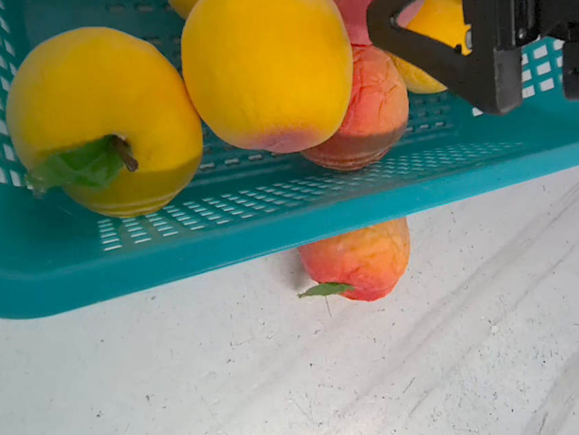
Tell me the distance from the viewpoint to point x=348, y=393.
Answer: about 0.303 metres
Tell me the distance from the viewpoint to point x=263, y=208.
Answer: about 0.202 metres
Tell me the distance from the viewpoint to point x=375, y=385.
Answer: about 0.311 metres
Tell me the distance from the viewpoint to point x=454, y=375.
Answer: about 0.336 metres
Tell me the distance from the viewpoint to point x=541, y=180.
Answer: about 0.387 metres
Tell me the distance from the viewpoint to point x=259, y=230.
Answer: about 0.180 metres
